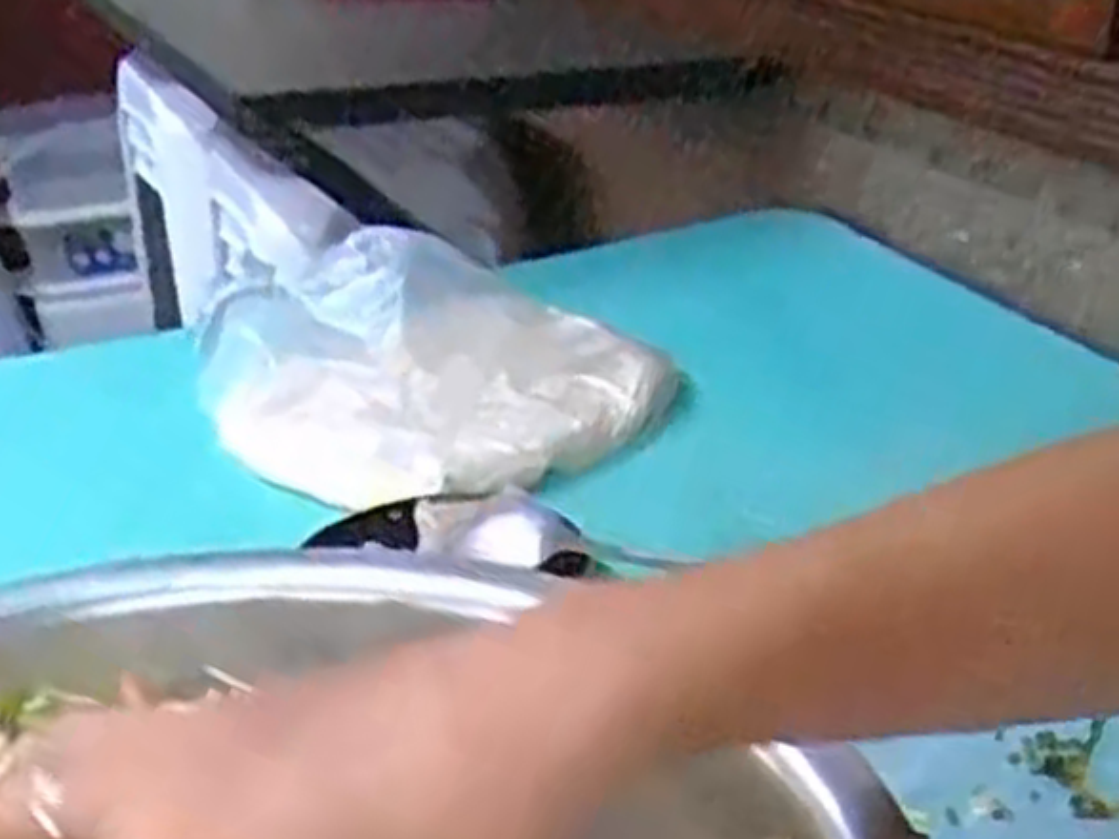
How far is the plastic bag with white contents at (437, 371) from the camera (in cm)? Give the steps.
Edge pixels: (225, 298), (576, 473)
Actual span ≈ 22.3 cm
Span in the image = sqrt((576 - 225)^2 + (473 - 298)^2) = 392 px
Focal length ≈ 1410 px
Depth = focal length * actual span / span in the image = 1410 * 22.3 / 392 = 80.2 cm
